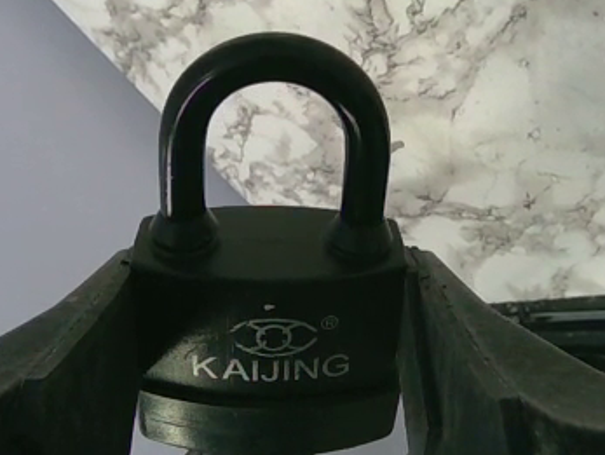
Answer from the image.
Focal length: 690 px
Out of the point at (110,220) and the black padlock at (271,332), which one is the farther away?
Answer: Looks like the point at (110,220).
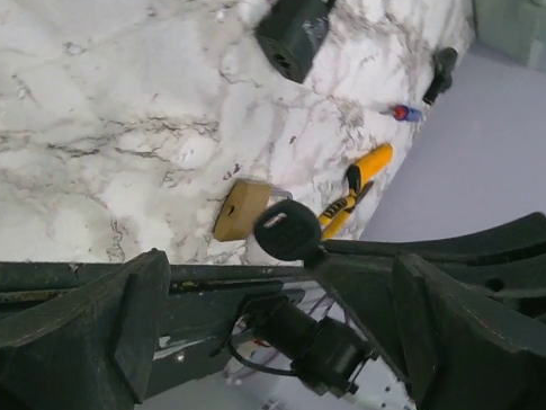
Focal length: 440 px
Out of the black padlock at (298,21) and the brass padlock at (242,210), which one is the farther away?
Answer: Looks like the brass padlock.
